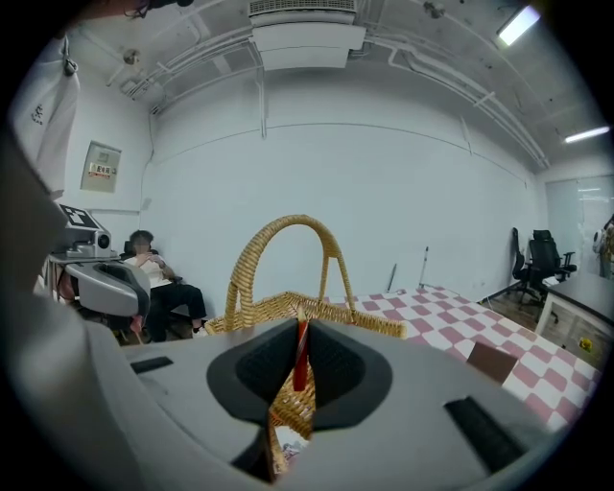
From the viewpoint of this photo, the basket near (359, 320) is 17.8 centimetres away.
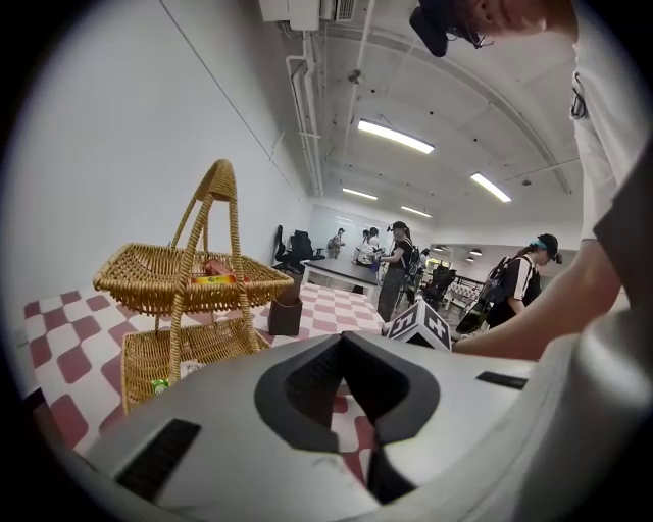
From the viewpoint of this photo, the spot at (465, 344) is 16.8 centimetres away.
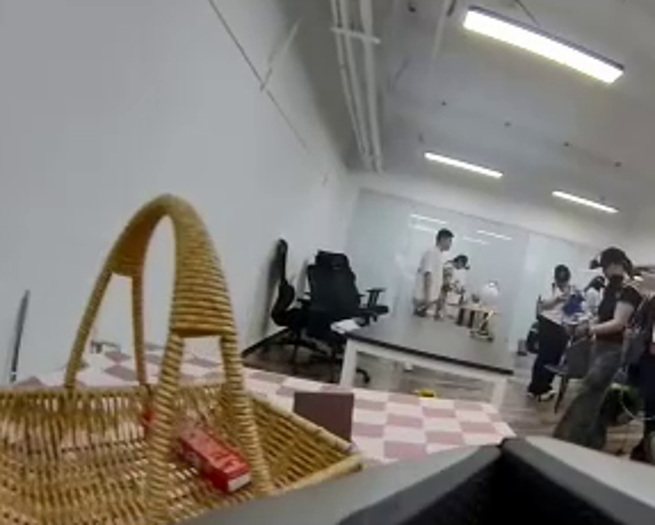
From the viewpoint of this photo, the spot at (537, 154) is 433.2 centimetres away.
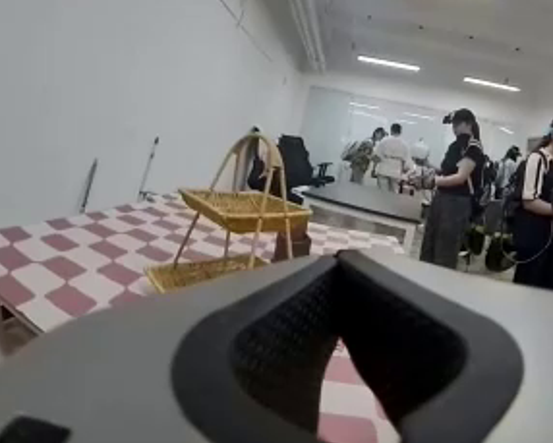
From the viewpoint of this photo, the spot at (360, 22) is 424.0 centimetres away.
